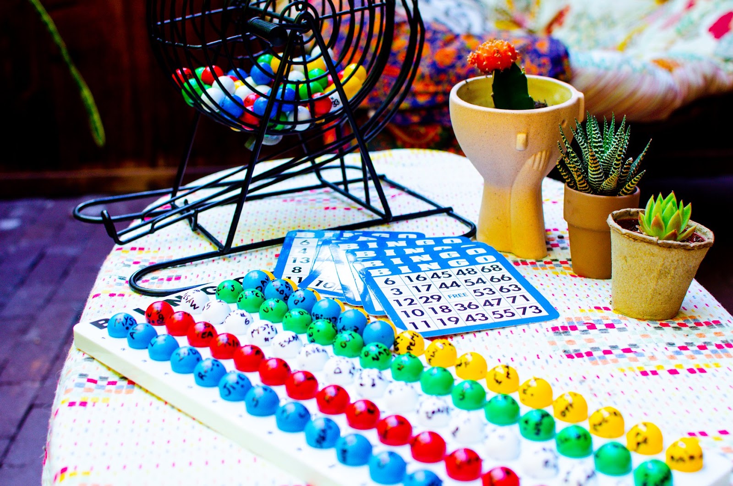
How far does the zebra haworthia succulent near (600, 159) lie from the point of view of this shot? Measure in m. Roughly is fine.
roughly 0.74 metres

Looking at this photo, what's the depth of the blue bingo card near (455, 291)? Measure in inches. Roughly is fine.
roughly 29 inches

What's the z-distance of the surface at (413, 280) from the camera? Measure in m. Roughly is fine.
roughly 0.76 metres

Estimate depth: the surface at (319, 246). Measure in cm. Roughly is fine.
roughly 82 centimetres

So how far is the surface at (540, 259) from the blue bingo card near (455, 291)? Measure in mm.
roughly 102 millimetres

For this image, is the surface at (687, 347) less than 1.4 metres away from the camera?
yep

